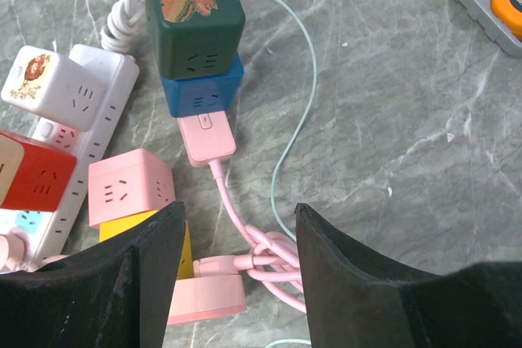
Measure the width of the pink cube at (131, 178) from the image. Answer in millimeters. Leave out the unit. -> 77
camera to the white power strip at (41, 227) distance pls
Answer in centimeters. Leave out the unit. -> 31.4
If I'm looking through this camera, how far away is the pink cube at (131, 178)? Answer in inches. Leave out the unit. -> 11.0
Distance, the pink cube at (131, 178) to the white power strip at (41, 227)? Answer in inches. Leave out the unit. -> 4.7
